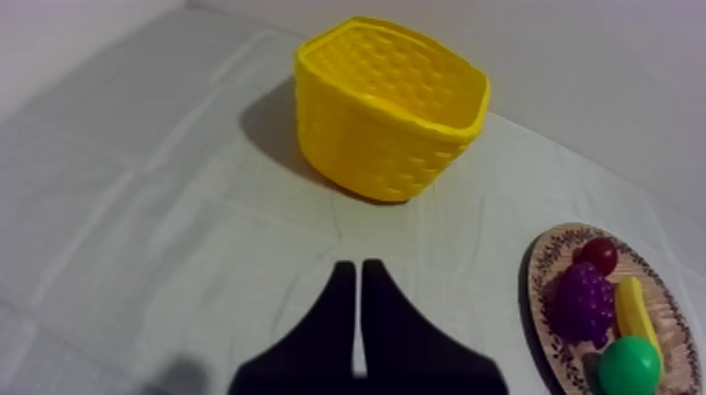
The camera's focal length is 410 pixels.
The horizontal direction the round wooden board at x=572, y=359 must move in the image to reach the yellow plastic basket at x=378, y=138 is left.
The move from the round wooden board at x=572, y=359 to the banana at x=630, y=310 in camera left/right, up/down and forward/back is 10.9 cm to the right, 2.8 cm up and 4.5 cm forward.
direction to move the small red fruit at x=599, y=251 to reach the yellow plastic basket at x=378, y=138, left or right: left
The vertical direction in the picture that takes the yellow plastic basket at x=378, y=138 to the small red fruit at x=599, y=251 is down.
